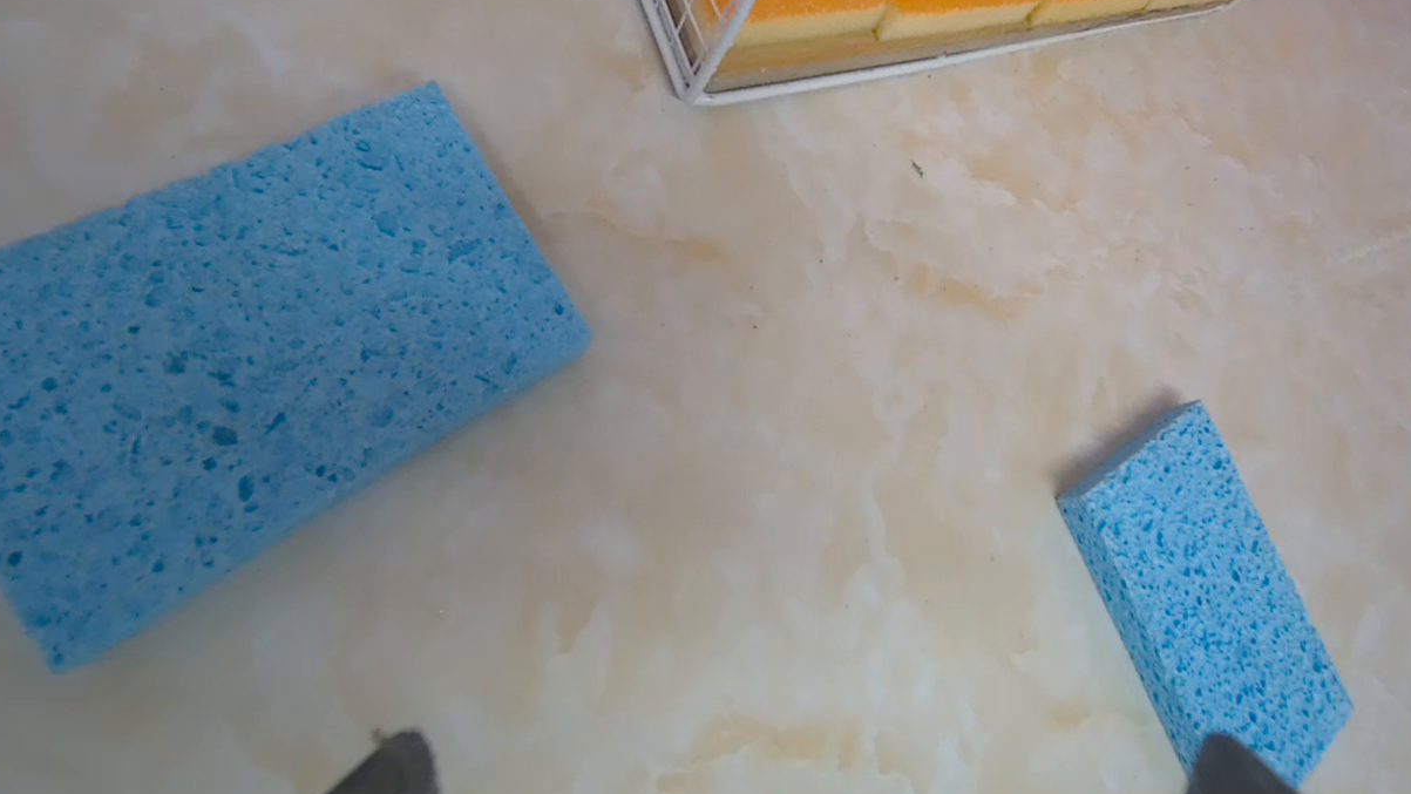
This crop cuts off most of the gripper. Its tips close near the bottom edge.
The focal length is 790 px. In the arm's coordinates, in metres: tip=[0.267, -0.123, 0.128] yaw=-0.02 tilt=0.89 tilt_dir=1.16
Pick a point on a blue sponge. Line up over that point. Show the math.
Blue sponge: pixel (173, 371)
Where the gripper would land: (589, 703)
Error right in the image ≈ -0.095 m
Error up in the image ≈ 0.065 m
Image right, in the arm's axes = (cos(yaw), sin(yaw)) = (cos(-0.02), sin(-0.02)) = (1.000, -0.020)
Image up, in the arm's axes = (-sin(yaw), cos(yaw)) = (0.020, 1.000)
Move = error right * image right + error up * image up = -0.095 * (1.000, -0.020) + 0.065 * (0.020, 1.000) = (-0.094, 0.067) m
Goal = tip + move = (0.267, -0.123) + (-0.094, 0.067) = (0.173, -0.056) m
Distance to move = sqrt((-0.094)^2 + 0.067^2) = 0.115 m
Lined up before the move (within 0.02 m)? 0.115 >= 0.02, so no
